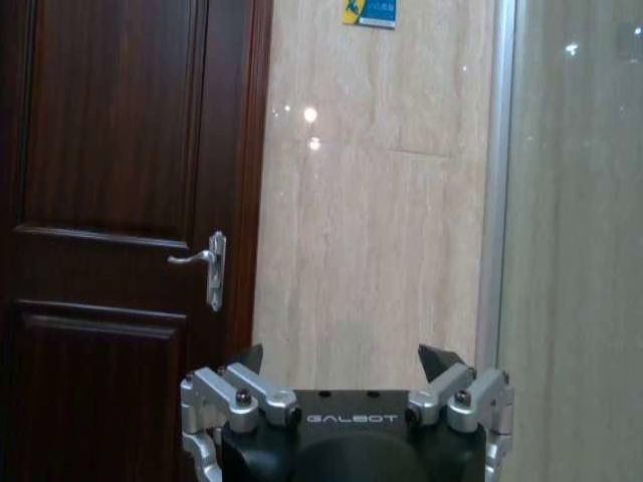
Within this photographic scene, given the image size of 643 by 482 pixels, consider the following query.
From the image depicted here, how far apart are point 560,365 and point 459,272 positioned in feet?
0.880

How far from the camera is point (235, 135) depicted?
2.717 feet

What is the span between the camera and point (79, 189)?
0.818 meters

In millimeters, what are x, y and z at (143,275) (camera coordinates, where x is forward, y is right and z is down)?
(822, -459, 56)

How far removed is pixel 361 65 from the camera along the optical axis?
73.3cm

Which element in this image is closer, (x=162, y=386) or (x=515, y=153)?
(x=515, y=153)

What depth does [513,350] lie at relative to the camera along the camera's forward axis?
65.9cm

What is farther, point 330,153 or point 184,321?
point 184,321

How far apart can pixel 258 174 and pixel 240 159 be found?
4.9 cm

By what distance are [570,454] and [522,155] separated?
494 mm

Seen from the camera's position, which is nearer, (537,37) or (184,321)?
(537,37)

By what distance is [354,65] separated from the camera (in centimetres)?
73.3

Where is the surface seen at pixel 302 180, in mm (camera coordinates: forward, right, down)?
(728, -48, -110)

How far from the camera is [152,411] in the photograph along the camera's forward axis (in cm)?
81.6

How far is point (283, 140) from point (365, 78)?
0.210 m

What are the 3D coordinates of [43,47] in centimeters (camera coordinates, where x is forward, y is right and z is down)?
(82.0, -70.9, -37.6)

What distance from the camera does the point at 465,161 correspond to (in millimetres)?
729

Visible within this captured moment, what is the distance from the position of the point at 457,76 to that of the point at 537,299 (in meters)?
0.403

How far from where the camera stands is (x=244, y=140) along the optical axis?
2.337ft

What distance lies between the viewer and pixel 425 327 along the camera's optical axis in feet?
2.373

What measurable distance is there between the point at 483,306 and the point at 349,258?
0.305m
